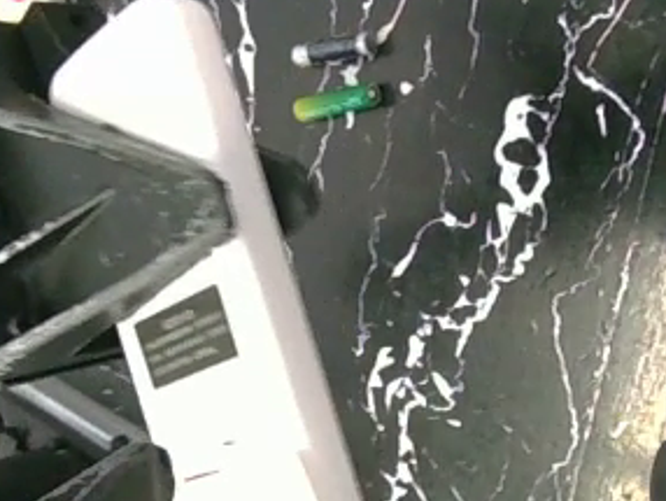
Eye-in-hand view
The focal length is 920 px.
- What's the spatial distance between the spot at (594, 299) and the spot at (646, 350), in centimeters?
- Straight line: 2.7 cm.
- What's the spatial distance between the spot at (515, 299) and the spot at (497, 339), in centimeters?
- Straight line: 1.9 cm.
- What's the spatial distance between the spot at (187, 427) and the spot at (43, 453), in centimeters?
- Straight line: 39.7 cm.
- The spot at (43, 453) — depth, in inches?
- It's roughly 22.7 in from the lens.
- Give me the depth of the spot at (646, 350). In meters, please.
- It's roughly 0.322 m from the lens.
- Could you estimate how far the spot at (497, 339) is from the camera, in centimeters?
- Somewhere near 36.6 cm.
